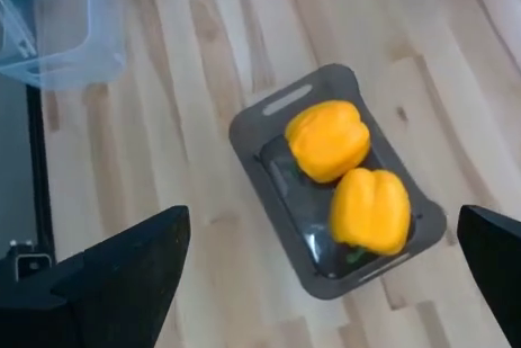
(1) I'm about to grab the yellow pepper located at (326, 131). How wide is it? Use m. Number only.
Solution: 0.074
